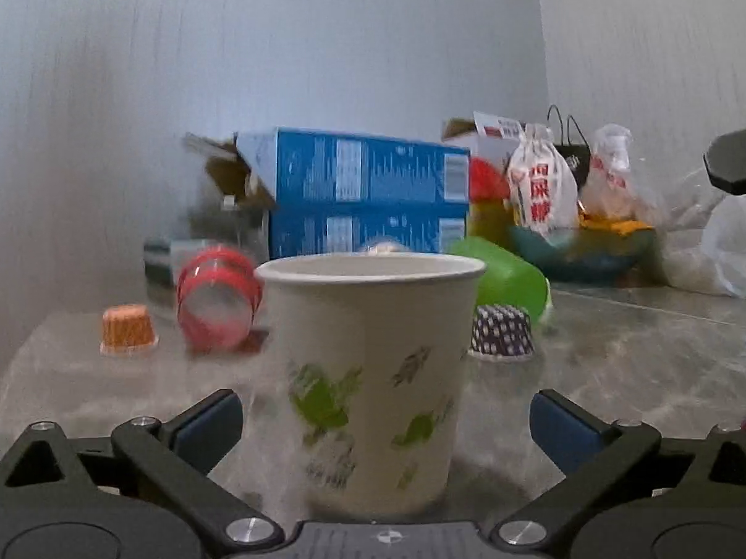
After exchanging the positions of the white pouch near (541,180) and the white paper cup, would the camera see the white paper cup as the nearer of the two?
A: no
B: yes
A

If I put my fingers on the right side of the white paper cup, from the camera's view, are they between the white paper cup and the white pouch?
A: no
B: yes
B

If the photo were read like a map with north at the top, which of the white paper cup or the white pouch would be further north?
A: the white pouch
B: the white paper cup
A

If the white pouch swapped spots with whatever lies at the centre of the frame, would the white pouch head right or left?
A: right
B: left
B

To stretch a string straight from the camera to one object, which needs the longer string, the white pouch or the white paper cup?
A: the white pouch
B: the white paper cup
A

